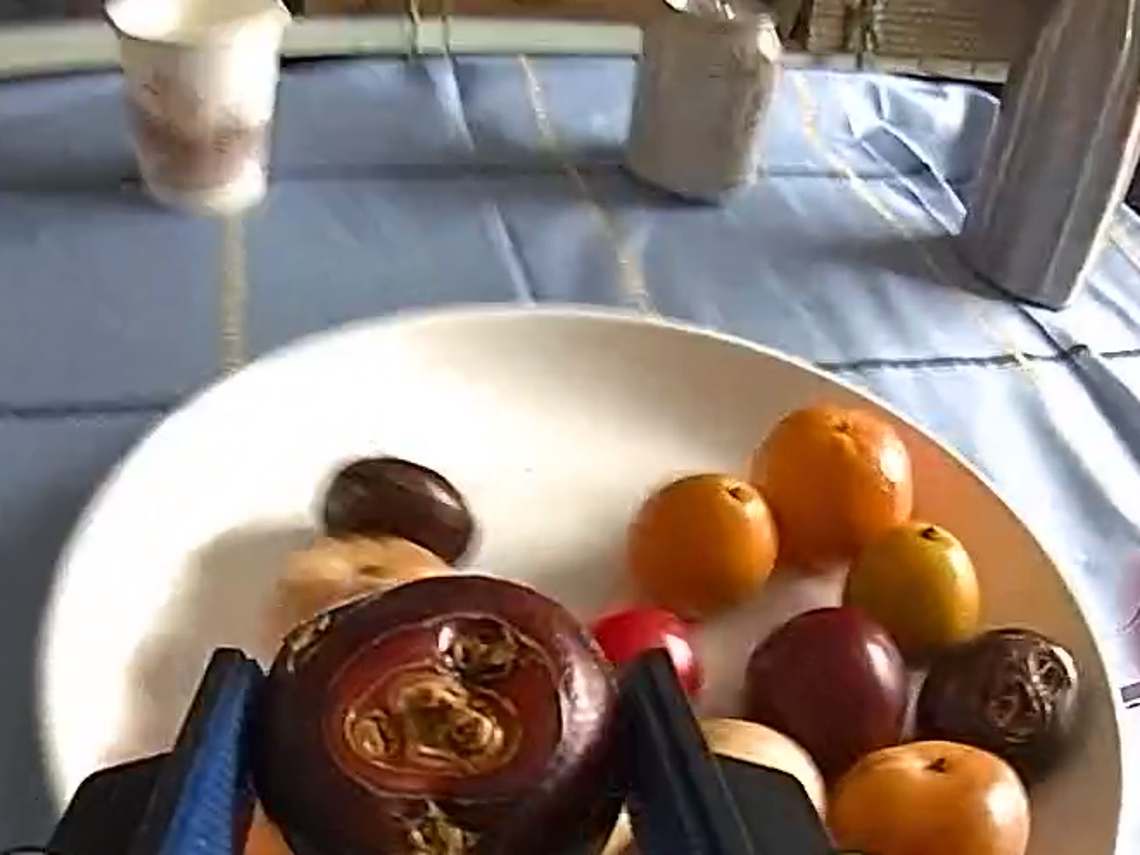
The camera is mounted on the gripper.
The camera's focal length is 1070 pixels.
If the dark wrinkled fruit at pixel [410, 500] started tipping sideways toward the orange fruit at pixel [696, 546], which side of the dark wrinkled fruit at pixel [410, 500], left or right as the camera sees it, would need a brace?
right
Quick one: tapping the dark wrinkled fruit at pixel [410, 500] to move it farther from the orange fruit at pixel [696, 546]. right or left side, as seen in the image?
right
